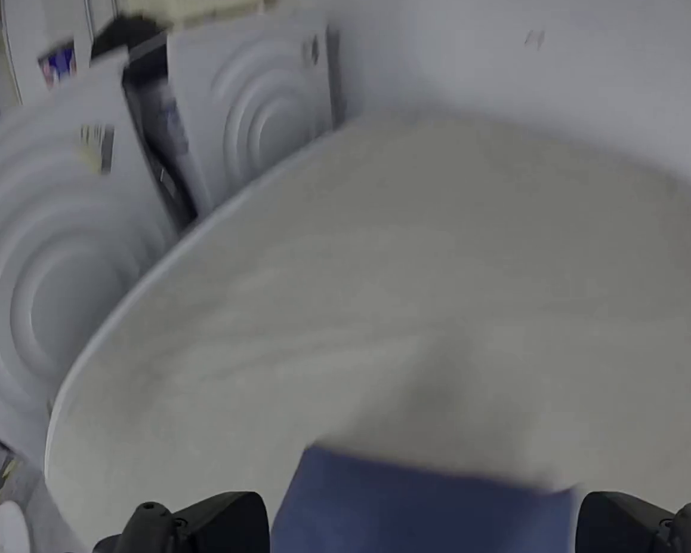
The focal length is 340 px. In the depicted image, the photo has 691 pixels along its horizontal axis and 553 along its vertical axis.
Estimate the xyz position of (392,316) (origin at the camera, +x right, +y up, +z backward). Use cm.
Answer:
(5.2, -4.3, -36.9)

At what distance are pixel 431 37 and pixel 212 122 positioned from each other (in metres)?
0.683

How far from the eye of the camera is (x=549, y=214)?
1.562ft

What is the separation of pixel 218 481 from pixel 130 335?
0.871ft

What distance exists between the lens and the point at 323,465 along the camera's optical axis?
258mm

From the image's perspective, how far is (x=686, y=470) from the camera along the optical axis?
0.558 ft

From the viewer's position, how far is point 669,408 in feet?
0.725

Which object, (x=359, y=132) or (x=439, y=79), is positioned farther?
(x=439, y=79)

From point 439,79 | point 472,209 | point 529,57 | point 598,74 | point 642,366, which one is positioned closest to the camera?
point 642,366

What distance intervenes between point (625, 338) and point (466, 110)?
2.997ft

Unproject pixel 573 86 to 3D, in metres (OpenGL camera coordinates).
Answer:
(0.597, 0.581, -0.734)

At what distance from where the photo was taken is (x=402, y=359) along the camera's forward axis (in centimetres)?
32.8

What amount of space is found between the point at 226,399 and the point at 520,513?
0.983ft

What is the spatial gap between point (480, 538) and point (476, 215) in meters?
0.432

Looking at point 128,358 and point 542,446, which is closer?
point 542,446

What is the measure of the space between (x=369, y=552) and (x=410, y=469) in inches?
3.08

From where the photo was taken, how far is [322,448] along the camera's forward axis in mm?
271

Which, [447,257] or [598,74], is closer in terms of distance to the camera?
[447,257]

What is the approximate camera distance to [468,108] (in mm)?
967

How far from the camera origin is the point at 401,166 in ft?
2.076

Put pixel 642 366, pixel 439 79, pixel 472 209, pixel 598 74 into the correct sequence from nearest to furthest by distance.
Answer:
pixel 642 366 → pixel 472 209 → pixel 598 74 → pixel 439 79

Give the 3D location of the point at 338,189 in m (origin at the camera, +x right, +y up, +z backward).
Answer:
(-0.016, 0.154, -0.594)

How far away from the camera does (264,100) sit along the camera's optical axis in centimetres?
83.5
